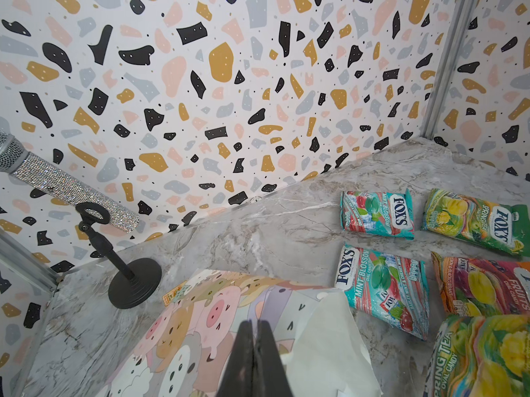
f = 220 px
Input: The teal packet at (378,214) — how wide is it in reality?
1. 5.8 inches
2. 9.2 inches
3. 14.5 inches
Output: 1
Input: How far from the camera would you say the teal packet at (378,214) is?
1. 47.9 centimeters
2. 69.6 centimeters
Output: 1
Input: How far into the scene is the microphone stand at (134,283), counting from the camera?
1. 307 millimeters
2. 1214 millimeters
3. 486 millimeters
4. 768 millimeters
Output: 3
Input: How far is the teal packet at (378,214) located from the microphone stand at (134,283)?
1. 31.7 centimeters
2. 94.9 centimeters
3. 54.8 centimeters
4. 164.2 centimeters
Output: 3
